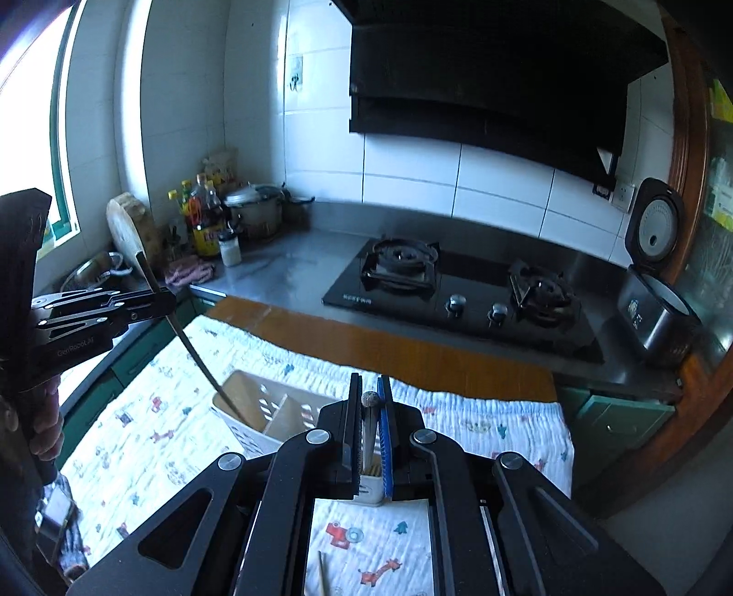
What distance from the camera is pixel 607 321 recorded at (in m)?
0.65

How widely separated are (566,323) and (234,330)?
84.1cm

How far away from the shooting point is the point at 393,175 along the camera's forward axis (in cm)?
89.8

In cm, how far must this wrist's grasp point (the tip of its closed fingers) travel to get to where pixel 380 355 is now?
40.4

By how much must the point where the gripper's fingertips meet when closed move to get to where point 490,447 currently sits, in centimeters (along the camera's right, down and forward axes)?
(18.7, 16.7, 23.1)

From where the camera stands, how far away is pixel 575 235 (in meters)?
0.78

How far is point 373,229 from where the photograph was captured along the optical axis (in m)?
1.01

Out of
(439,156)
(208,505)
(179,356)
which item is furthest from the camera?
(439,156)

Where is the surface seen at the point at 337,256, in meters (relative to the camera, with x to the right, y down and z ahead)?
(-0.088, -0.178, 0.884)

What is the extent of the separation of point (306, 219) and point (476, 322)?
0.76 meters

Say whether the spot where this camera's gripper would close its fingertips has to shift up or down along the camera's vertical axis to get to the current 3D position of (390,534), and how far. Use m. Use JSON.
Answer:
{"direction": "down", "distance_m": 0.232}

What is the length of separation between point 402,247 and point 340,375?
50.0cm

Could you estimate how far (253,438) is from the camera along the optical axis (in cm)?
25.2

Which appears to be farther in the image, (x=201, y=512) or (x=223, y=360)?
(x=223, y=360)

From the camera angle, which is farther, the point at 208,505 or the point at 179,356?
the point at 179,356

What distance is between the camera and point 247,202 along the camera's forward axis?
0.87m

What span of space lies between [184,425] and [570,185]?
1.20 meters

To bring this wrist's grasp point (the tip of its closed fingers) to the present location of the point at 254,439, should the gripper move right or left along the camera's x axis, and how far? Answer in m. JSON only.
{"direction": "left", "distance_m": 0.115}

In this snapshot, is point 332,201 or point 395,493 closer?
point 395,493

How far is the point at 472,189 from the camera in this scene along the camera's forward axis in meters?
0.84

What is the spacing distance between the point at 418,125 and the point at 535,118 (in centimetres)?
36.6

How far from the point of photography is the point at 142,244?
62.4cm

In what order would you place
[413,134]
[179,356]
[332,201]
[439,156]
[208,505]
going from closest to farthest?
[208,505] → [179,356] → [413,134] → [439,156] → [332,201]

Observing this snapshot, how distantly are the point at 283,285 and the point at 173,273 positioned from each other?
0.38 m

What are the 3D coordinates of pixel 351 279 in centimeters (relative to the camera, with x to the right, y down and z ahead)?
(-3.8, -8.7, 75.8)

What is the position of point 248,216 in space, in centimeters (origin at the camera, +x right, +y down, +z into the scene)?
(-41.4, -33.7, 89.6)

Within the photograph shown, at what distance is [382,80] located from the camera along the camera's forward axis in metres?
0.63
